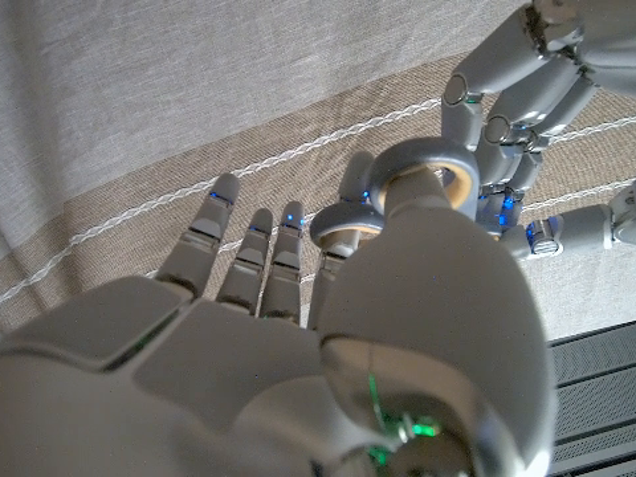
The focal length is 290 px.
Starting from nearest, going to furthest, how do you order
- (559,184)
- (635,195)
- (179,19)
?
(635,195) → (179,19) → (559,184)

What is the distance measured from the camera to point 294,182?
1.659 feet

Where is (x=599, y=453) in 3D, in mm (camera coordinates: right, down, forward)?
(1033, 731, 1020)

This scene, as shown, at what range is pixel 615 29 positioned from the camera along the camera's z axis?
0.092 meters

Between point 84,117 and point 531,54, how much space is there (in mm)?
535

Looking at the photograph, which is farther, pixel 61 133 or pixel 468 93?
pixel 61 133

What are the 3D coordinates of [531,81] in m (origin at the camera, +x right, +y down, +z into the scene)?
(0.100, -0.068, 0.136)

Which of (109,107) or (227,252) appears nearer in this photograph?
(109,107)

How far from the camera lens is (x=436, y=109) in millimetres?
471

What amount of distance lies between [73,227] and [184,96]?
0.277 meters

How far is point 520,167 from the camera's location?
17.7 cm

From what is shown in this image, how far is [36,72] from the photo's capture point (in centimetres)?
42.2

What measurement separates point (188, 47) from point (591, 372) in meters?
1.846

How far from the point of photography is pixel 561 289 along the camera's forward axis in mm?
624

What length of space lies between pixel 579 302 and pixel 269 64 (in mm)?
784

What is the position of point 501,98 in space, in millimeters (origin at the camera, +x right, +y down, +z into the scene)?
(93, -65, 148)

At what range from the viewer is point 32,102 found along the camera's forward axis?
43.7 centimetres

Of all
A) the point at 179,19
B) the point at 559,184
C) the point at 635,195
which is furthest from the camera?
the point at 559,184

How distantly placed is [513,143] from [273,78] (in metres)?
0.374

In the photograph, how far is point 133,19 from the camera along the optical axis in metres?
0.404

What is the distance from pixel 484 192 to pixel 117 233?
549 mm

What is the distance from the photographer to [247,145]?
476mm
